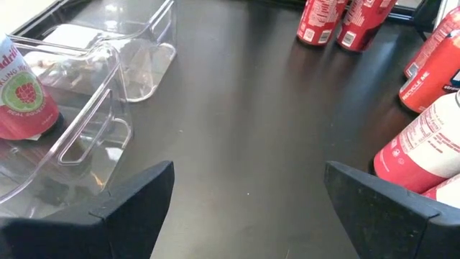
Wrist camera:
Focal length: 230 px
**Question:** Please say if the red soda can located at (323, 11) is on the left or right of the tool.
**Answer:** Right

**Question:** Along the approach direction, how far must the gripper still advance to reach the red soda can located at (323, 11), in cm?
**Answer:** Approx. 33.2 cm

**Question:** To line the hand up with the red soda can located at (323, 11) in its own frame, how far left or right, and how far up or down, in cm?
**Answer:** Right by 14.1 cm, then up by 11.4 cm

